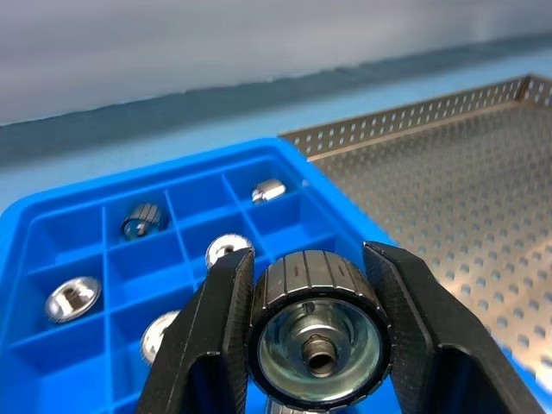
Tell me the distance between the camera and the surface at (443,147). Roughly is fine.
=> 0.42 m
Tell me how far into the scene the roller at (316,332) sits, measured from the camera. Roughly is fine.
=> 0.07 m
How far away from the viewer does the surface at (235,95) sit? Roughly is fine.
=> 0.57 m
